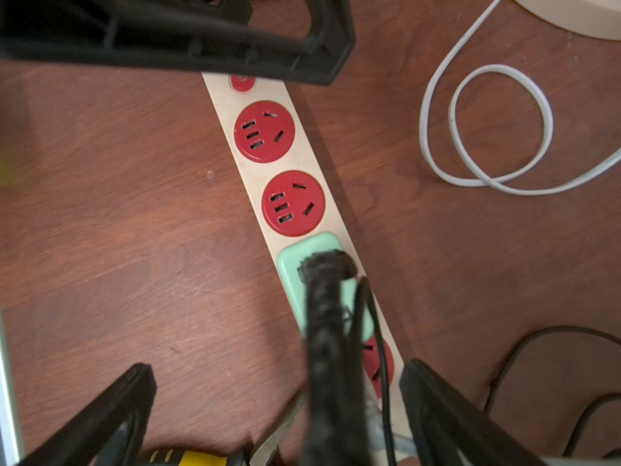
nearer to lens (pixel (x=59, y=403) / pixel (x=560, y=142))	pixel (x=59, y=403)
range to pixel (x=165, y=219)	6.6 inches
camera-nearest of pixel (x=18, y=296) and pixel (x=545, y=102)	pixel (x=18, y=296)
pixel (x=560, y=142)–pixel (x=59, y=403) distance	14.7 inches
